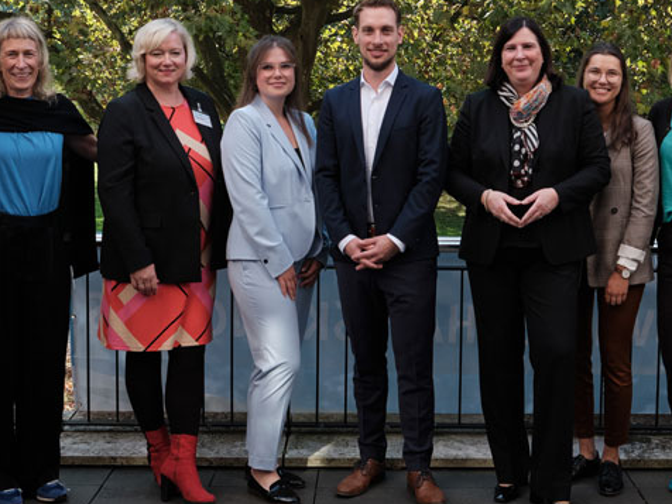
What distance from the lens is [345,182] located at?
4.51 metres

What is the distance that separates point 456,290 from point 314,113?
420 cm

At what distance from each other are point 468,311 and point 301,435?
1.80 meters

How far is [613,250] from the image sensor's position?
4579mm

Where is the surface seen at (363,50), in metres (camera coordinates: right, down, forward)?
(0.12, -0.88, 4.51)

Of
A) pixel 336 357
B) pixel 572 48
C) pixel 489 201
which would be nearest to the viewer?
pixel 489 201

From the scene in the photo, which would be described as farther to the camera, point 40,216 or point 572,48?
point 572,48

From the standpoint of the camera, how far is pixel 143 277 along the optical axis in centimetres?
443

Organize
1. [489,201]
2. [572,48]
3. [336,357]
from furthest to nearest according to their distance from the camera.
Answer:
[572,48] → [336,357] → [489,201]

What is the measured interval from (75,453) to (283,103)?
2.02 m

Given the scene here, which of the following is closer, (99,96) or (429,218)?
(429,218)

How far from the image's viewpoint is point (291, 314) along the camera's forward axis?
4.62 m

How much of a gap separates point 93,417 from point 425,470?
221 centimetres

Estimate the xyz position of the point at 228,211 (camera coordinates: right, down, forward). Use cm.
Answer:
(-48, -18, 467)

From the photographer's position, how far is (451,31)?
9701 millimetres

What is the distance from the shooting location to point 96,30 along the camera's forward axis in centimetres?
983

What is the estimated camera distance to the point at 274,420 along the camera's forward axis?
15.2 ft

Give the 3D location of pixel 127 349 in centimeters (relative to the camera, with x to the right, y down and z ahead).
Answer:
(-89, 42, 457)

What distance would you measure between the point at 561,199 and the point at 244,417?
231cm

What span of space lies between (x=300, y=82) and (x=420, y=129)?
2.03 ft

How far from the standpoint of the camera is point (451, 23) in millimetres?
7829

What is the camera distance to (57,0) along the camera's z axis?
7.27m
